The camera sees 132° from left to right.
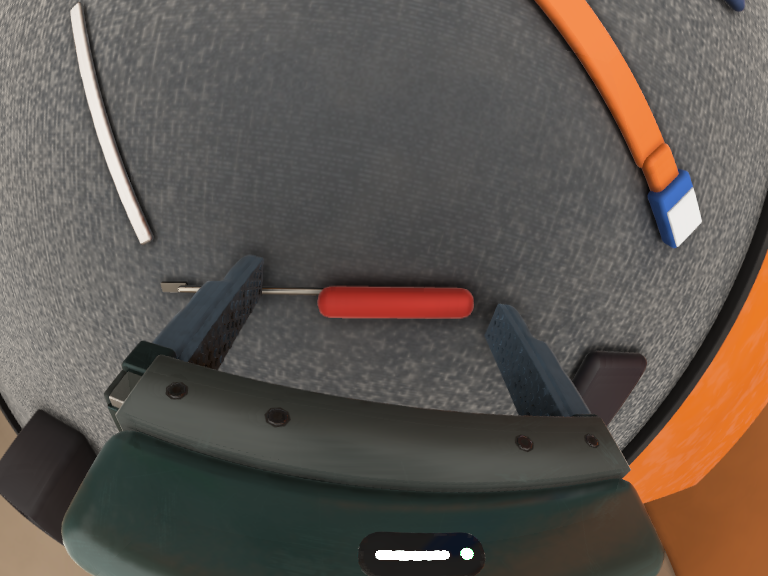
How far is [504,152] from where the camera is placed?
0.133 metres

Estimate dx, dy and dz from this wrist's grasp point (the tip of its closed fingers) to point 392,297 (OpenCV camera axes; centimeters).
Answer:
(0.5, -0.1, -0.2)

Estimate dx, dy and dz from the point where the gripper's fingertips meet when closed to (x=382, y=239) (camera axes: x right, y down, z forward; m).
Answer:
(0.001, -0.028, -0.001)

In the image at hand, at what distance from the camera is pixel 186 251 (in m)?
0.153

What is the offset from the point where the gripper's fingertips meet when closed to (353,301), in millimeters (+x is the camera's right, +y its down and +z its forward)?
(-12, 1, -4)

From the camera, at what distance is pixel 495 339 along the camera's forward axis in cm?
14.8

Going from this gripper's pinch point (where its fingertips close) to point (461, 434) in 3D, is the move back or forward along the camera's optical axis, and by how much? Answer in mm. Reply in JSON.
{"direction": "back", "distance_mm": 91}

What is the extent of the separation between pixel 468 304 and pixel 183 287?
0.484ft

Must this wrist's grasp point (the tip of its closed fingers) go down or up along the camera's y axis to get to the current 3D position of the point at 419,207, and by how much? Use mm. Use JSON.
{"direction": "up", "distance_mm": 41}

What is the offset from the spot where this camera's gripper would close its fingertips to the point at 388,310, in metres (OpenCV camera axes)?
(0.003, 0.005, -0.002)

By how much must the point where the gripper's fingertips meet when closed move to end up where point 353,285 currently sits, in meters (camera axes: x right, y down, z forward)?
(-0.014, -0.007, 0.010)

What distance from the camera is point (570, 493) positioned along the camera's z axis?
1.94 inches

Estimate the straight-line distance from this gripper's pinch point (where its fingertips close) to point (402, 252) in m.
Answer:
0.024

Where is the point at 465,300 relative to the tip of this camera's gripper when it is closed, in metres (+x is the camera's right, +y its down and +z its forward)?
(0.039, 0.001, 0.000)

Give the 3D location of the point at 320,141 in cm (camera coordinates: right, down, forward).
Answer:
(-2.7, -6.3, 13.1)

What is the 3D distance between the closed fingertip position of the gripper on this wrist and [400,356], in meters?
0.046

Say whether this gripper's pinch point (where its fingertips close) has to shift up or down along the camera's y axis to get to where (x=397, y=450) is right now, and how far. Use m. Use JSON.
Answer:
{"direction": "down", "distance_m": 0.024}

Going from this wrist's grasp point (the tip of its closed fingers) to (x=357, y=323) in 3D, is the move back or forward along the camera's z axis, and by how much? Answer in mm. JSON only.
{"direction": "forward", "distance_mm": 20}
